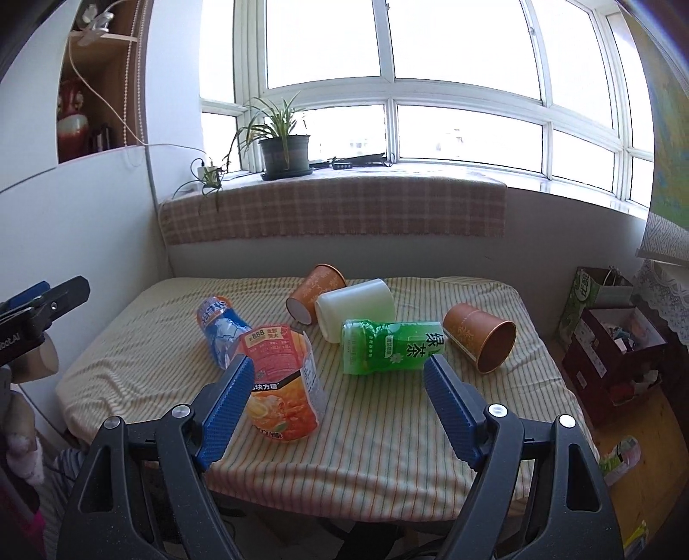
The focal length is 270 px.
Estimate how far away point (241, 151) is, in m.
1.181
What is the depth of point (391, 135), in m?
1.133
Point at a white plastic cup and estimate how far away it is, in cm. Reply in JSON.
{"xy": [369, 300], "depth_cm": 34.5}
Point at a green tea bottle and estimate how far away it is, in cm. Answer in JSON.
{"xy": [371, 346], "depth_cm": 27.7}
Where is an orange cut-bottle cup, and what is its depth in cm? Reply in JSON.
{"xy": [486, 337], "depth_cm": 25.9}
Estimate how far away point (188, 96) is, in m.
0.645
